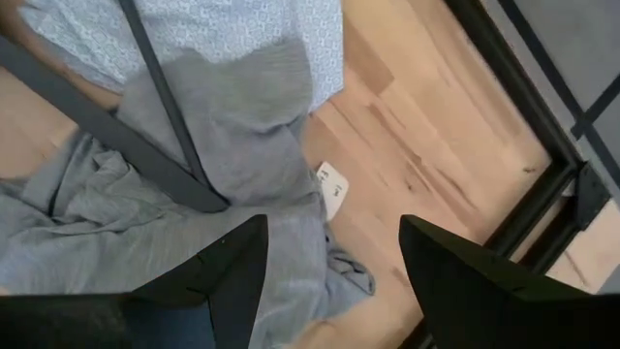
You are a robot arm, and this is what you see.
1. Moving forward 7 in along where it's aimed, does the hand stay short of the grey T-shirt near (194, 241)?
No
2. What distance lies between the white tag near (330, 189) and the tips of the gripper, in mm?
191 mm away.
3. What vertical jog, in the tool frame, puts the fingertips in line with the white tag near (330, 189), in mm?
The TCP, moving up or down in the end effector's frame to center on the white tag near (330, 189), needs to go 63 mm down.
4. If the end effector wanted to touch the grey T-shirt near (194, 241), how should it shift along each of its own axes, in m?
It's 0.093 m to the left, 0.072 m down and 0.102 m forward.
